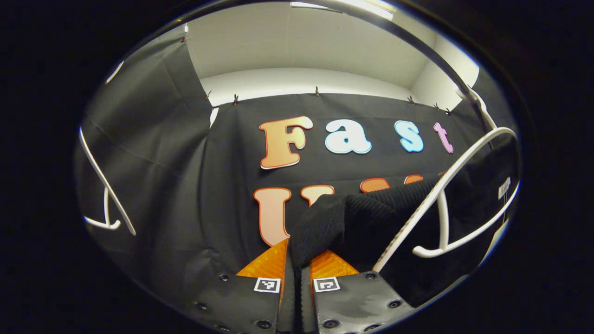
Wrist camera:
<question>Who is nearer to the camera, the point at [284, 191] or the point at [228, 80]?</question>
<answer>the point at [284, 191]</answer>
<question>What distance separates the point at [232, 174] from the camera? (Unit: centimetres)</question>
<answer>67.0 centimetres</answer>
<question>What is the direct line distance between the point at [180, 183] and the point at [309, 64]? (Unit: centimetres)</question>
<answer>221.2 centimetres</answer>
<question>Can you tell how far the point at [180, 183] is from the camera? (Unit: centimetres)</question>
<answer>51.3 centimetres</answer>
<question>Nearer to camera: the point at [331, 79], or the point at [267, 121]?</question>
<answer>the point at [267, 121]</answer>
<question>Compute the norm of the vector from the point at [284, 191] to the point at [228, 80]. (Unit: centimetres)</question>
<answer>186.0 centimetres</answer>
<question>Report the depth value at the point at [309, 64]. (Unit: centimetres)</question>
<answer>162.9 centimetres</answer>
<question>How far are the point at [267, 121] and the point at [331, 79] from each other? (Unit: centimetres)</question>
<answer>136.8 centimetres</answer>
